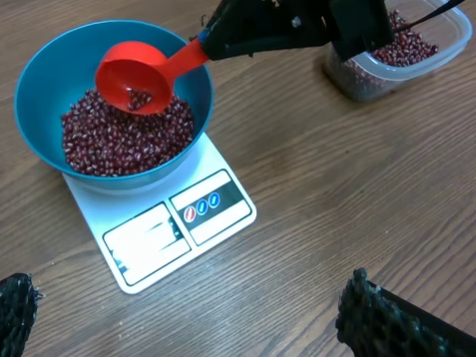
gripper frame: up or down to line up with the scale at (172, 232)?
down
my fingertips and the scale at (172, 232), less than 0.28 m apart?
yes
